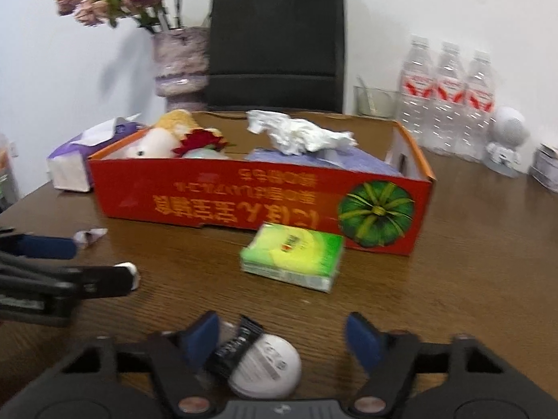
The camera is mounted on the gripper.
If the photo were rotated 90 degrees clockwise, which would be further left: the green tissue pack or the black tag at pixel (236, 348)? -> the black tag
If a depth map placed the black tag at pixel (236, 348) at the distance where the green tissue pack really is, would the mapped distance for the black tag at pixel (236, 348) be too high or too low? -> too high
In a camera coordinate system whose z axis points into the scene, would the green tissue pack sit at a higher z than the black tag at pixel (236, 348)? -> yes
